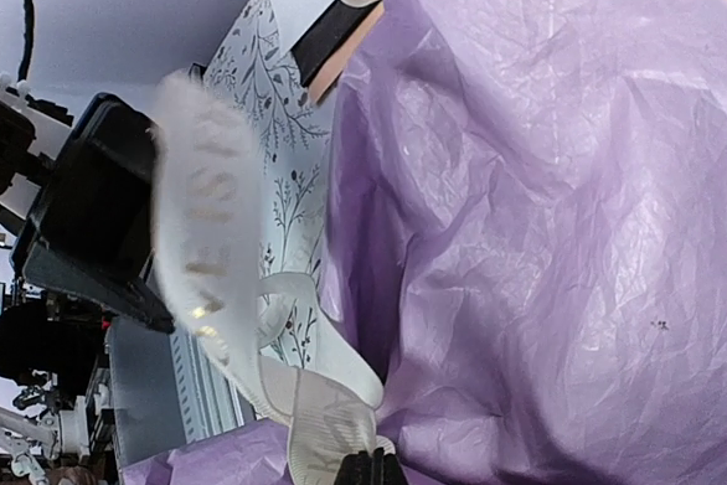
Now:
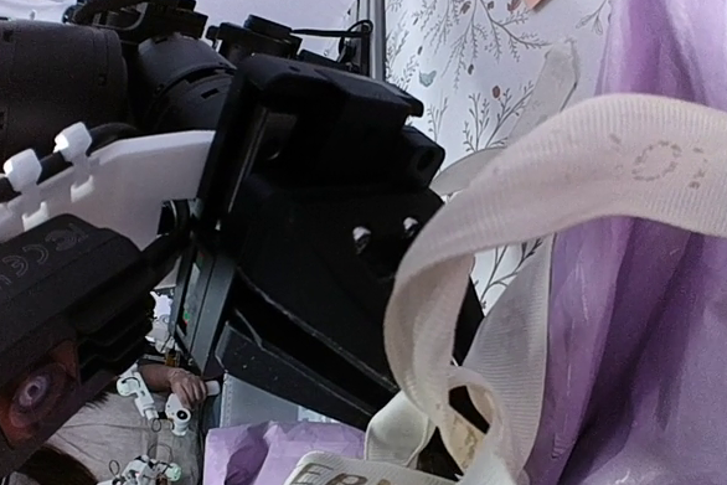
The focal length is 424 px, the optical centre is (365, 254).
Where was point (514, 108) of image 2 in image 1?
[307, 187]
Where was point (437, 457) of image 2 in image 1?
moved
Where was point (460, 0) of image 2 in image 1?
[264, 96]
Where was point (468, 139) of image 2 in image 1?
[278, 216]
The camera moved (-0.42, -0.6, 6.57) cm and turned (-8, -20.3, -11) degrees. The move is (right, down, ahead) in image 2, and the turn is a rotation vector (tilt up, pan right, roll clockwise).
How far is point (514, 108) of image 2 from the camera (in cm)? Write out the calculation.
Same point in image 1: (307, 187)
Lens distortion: too large to triangulate
Depth by eye ≈ 19.2 cm
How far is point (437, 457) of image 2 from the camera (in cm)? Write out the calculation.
Same point in image 1: it moved, so can't triangulate
Depth by eye ≈ 8.6 cm
